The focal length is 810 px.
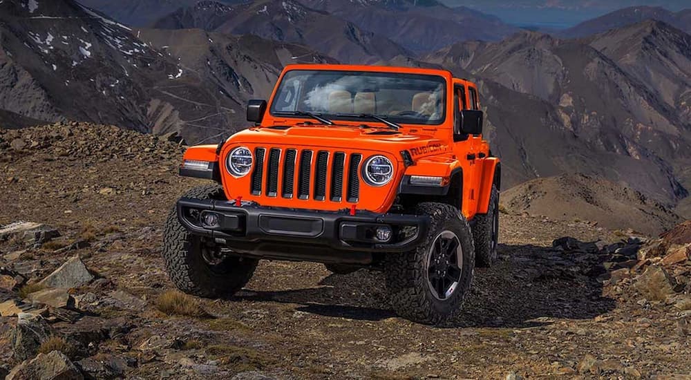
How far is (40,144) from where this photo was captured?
72.8 feet

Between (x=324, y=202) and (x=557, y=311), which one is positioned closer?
(x=324, y=202)

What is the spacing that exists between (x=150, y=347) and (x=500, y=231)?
38.3 feet

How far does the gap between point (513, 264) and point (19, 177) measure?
12355mm

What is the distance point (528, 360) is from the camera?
6664 millimetres

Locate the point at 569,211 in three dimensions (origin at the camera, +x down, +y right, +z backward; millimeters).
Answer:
(1827, 19443, -70000)

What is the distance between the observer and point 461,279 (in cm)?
805

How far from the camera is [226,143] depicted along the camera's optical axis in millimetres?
7977

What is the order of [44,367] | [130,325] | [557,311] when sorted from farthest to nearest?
[557,311] > [130,325] > [44,367]

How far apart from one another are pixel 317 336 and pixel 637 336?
9.96 feet

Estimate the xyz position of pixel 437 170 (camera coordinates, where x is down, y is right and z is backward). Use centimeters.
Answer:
(-19, 87, -760)

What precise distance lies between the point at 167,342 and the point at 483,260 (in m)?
6.18

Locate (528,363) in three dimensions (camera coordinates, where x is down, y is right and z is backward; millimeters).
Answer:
(1410, 1483, -6551)

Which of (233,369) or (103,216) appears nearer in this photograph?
(233,369)

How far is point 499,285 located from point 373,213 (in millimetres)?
3955

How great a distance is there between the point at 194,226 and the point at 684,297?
5521mm

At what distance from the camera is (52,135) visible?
23031 millimetres

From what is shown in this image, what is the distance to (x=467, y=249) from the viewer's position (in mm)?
8070

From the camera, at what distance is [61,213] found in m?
16.0

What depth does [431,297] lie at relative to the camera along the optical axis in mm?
7578

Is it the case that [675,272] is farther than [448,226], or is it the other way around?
[675,272]

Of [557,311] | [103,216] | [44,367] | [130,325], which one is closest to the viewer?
[44,367]

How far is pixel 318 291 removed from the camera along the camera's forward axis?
9.47 m
